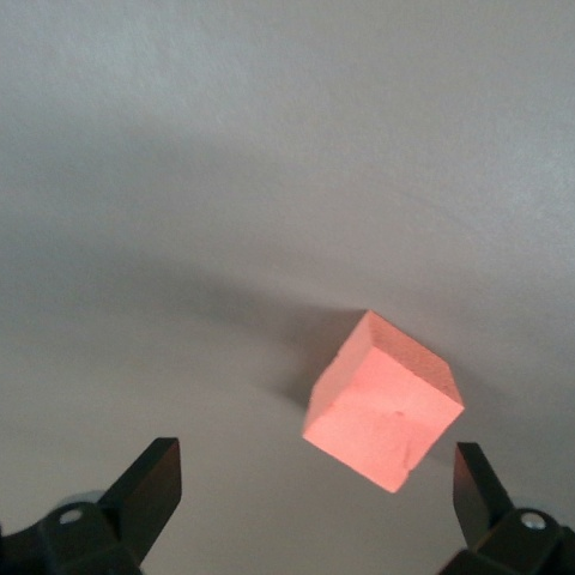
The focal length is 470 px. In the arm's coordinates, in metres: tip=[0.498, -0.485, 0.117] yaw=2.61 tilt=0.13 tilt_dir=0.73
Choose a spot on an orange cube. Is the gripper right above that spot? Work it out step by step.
Orange cube: at (382, 401)
Going straight down, the gripper lands at: (333, 379)
Error right in the image: about 0.025 m
Error up in the image: about -0.005 m
Image right, in the arm's axes = (cos(yaw), sin(yaw)) = (cos(2.61), sin(2.61)) = (-0.862, 0.507)
Image up, in the arm's axes = (-sin(yaw), cos(yaw)) = (-0.507, -0.862)
Move = error right * image right + error up * image up = 0.025 * (-0.862, 0.507) + (-0.005) * (-0.507, -0.862) = (-0.019, 0.017) m
Target = tip + move = (0.498, -0.485) + (-0.019, 0.017) = (0.479, -0.468) m
Distance to move = sqrt((-0.019)^2 + 0.017^2) = 0.025 m
Lined up (within 0.02 m)? 0.025 >= 0.02, so no
